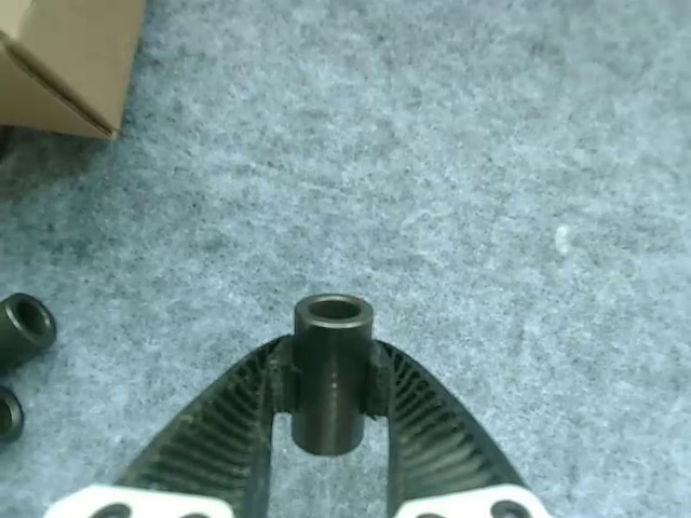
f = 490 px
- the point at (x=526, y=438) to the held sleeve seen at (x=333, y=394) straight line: 8 centimeters.
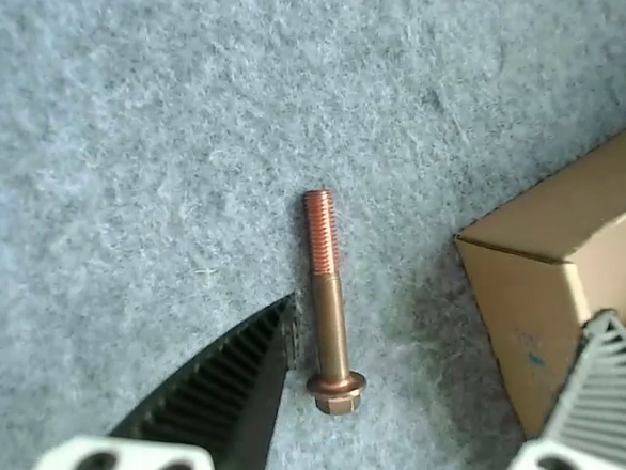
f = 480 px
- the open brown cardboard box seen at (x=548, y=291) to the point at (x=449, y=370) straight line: 6 centimeters.
